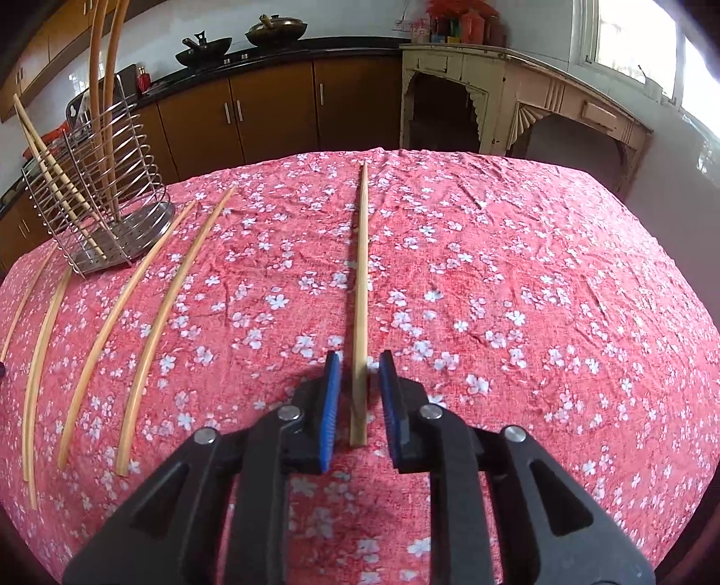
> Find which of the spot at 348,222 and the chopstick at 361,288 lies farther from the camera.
the spot at 348,222
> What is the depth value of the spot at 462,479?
5.0 centimeters
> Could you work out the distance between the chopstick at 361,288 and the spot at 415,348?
4.6 centimeters
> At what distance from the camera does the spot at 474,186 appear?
25.1 centimeters
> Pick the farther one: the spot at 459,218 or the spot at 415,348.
the spot at 459,218
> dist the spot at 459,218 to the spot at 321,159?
16.6 centimeters
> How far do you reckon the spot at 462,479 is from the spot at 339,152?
32.4 centimeters
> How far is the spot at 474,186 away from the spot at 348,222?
14.7 centimeters
